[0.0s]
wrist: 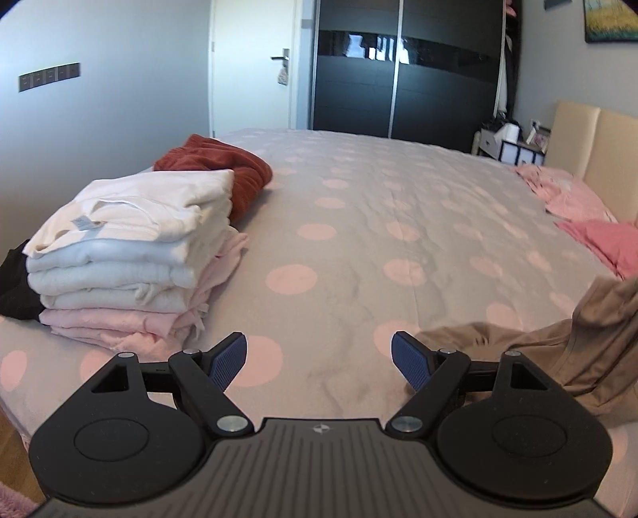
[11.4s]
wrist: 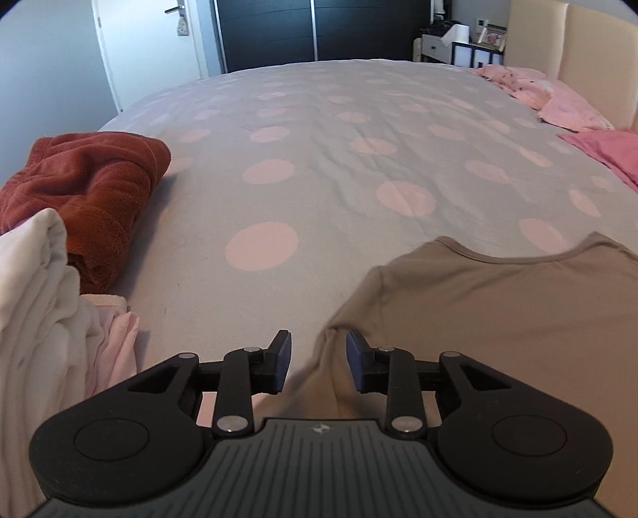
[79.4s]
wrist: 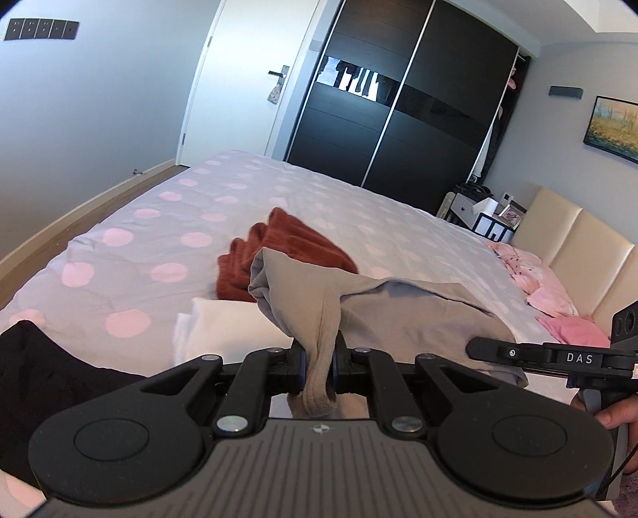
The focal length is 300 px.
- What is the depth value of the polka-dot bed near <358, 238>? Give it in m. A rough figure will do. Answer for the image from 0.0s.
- Roughly 0.5 m.
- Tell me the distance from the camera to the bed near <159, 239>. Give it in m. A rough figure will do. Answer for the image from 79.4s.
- Roughly 0.6 m.
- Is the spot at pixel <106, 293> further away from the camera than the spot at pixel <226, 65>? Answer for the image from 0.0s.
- Nope.
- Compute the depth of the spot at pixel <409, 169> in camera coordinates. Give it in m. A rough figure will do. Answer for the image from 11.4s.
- Roughly 0.4 m.
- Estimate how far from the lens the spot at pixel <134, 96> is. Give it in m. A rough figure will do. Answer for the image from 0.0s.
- Roughly 1.4 m.
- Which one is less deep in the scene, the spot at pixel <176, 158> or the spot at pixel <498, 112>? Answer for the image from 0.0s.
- The spot at pixel <176, 158>.
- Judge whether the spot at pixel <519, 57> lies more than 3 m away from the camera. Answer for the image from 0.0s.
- Nope.
